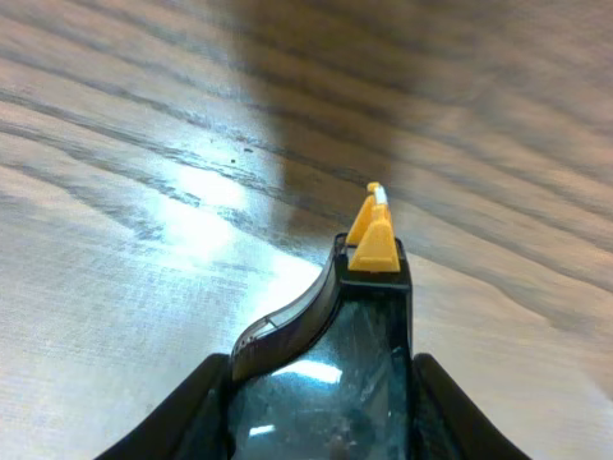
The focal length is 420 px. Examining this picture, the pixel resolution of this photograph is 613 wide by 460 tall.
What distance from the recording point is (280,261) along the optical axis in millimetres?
146

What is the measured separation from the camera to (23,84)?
0.116 metres

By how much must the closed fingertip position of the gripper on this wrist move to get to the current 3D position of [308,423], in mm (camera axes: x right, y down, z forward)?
(0, 2, -19)

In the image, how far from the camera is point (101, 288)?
150mm

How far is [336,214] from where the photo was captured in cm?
13.7

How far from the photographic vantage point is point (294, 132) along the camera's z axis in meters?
0.124

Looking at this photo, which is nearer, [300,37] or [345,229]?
[300,37]

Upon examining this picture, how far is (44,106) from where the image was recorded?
119 millimetres

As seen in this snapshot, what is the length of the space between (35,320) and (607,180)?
0.208m

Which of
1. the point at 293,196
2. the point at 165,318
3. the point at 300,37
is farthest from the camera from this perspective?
the point at 165,318

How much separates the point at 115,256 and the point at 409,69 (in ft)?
0.369

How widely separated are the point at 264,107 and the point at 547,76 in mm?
81

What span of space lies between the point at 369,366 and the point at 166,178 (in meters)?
0.089

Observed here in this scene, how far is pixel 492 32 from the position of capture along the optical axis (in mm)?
111

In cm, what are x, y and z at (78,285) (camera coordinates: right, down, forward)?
(-8.2, 2.0, 14.9)

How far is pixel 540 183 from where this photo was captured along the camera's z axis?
13.3cm

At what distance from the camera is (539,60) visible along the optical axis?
0.115 metres

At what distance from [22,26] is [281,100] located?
2.76 inches

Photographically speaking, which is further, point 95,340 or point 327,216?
point 95,340

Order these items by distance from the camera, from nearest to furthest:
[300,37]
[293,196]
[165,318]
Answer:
1. [300,37]
2. [293,196]
3. [165,318]

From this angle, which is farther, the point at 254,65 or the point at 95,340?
the point at 95,340

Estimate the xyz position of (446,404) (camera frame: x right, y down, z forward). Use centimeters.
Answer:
(2.2, 2.7, 6.5)

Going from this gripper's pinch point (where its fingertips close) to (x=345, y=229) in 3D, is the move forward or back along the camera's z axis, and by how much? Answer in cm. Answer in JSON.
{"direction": "forward", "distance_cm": 4.5}

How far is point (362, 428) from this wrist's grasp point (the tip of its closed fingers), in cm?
2.2

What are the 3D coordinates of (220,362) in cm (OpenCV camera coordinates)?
(-1.8, 2.7, 8.5)

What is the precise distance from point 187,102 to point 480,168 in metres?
0.091

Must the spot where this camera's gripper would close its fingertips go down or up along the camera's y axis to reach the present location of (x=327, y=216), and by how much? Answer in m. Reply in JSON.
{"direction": "up", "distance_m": 0.038}
